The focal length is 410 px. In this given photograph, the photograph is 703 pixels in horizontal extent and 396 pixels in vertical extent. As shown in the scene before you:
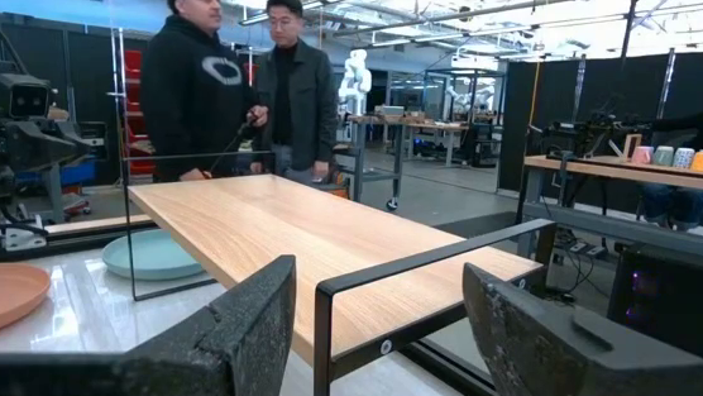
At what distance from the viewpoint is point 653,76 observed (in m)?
3.17

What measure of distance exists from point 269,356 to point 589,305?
2658 mm

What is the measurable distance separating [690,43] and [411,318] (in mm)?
4752

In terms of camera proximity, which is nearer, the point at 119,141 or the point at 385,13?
the point at 119,141

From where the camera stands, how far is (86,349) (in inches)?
15.71

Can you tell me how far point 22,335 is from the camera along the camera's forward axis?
1.346 ft

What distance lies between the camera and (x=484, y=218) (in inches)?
158.49

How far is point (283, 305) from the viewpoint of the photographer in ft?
0.29

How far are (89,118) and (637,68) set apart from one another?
476.9cm

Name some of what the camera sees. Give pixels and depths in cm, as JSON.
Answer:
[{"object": "shelf", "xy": [307, 238], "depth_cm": 32.7}]

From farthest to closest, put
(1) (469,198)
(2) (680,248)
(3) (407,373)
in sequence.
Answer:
(1) (469,198) > (2) (680,248) > (3) (407,373)

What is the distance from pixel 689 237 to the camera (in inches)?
73.99

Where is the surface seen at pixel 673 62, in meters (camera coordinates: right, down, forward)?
(2.354, -0.991, 3.079)

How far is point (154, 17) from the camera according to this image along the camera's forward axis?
15.032 ft

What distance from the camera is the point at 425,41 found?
5.40m

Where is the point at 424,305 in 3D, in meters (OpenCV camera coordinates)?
(0.042, 0.063, 0.240)

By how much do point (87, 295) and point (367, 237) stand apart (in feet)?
1.30
